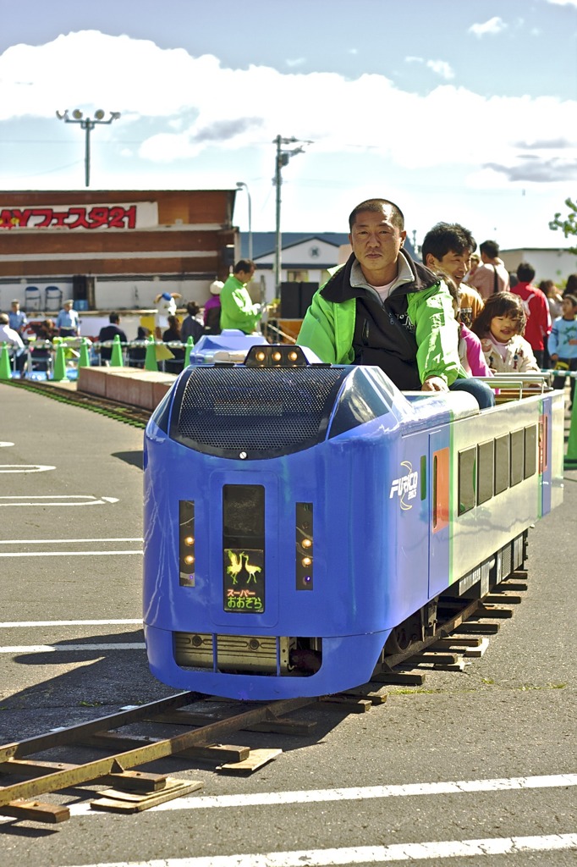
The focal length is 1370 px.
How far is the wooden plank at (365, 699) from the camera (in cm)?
606.2
